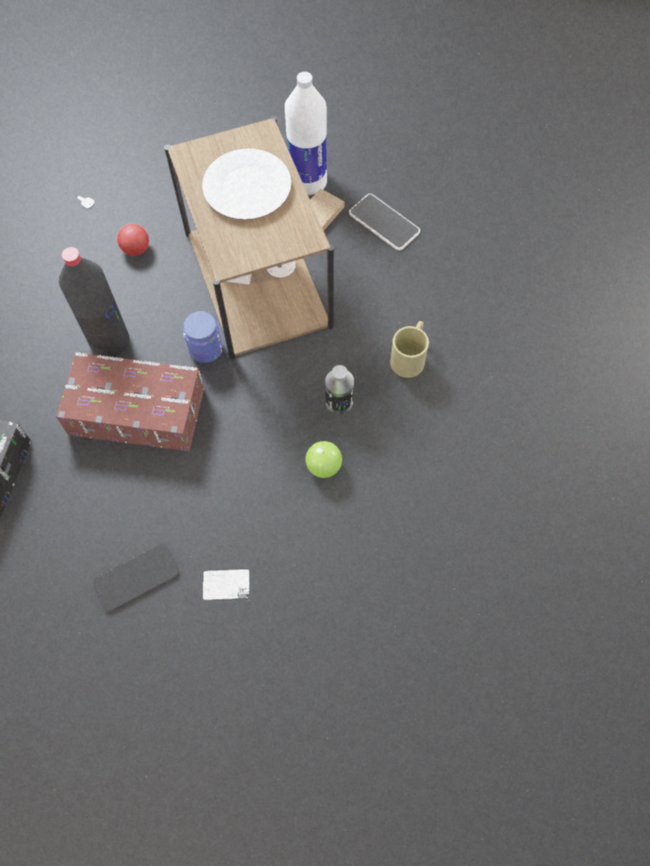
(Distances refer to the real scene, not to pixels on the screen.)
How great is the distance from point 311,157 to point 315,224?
1.149 feet

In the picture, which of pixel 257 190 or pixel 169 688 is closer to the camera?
pixel 169 688

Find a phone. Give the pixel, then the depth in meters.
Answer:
[384, 221], 2.000 meters

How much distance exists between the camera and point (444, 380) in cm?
183.6

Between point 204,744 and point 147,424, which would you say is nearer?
point 204,744

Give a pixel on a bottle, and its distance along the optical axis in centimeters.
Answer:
[339, 390], 171.8 centimeters

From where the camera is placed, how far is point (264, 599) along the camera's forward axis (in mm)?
1643

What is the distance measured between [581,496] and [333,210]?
0.856 meters

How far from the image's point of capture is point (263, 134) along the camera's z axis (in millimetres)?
1753

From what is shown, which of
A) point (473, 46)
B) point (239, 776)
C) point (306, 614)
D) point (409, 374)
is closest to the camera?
point (239, 776)

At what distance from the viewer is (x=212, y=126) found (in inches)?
84.09

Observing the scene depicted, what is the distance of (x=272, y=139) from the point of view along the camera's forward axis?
5.734ft

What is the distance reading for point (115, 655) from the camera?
160.1 centimetres

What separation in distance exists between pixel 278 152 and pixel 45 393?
699 mm

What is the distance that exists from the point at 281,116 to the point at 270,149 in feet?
1.526

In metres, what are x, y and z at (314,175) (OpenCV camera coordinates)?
(-0.024, -0.593, 1.988)

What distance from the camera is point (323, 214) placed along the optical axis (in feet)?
6.546

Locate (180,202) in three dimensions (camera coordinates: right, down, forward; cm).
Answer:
(-31.5, -50.3, 188.5)

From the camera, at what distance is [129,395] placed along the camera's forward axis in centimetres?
172.8
